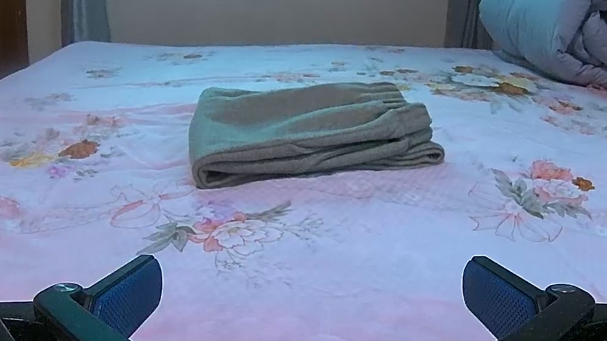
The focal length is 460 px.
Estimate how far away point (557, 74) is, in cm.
111.5
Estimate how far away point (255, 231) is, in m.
0.382
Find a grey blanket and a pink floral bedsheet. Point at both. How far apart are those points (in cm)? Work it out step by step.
Grey blanket: at (268, 144), depth ≈ 48.3 cm
Pink floral bedsheet: at (56, 175), depth ≈ 48.5 cm
Offset across the image ≈ 26.1 cm
Depth offset = 48.5 - 48.3 = 0.2 cm
Straight-line distance = sqrt(offset across the image^2 + depth offset^2) = sqrt(26.1^2 + 0.2^2) = 26.1 cm
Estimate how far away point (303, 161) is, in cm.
49.5
